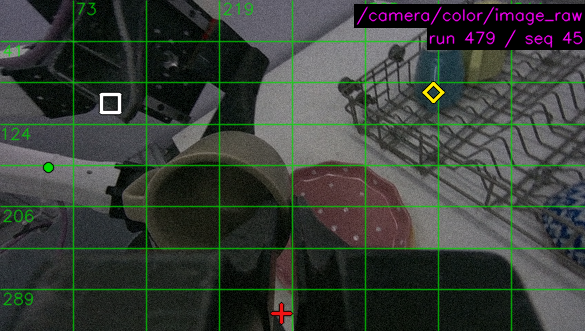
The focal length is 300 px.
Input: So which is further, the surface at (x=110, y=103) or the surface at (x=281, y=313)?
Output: The surface at (x=281, y=313).
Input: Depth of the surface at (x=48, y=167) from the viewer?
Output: About 15.7 inches.
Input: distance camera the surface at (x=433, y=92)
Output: About 18.7 inches.
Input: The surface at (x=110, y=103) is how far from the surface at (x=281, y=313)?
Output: About 13.4 inches.
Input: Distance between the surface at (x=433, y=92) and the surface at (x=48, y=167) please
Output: About 22.6 inches.
